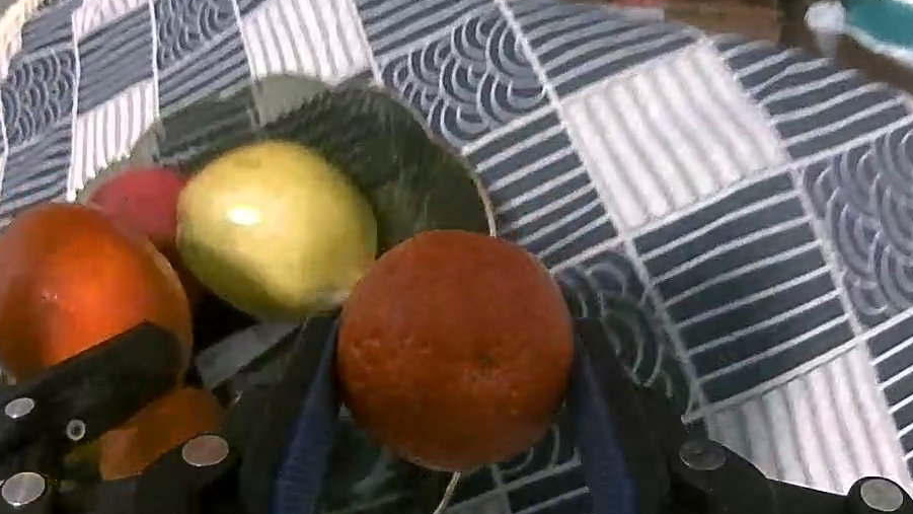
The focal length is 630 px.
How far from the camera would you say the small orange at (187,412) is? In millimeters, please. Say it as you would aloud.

one hundred ninety-eight millimetres

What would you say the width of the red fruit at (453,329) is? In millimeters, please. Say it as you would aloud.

forty millimetres

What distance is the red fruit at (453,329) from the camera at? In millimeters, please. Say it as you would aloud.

ninety-eight millimetres

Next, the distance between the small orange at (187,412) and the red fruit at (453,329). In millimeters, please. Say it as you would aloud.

one hundred forty-nine millimetres

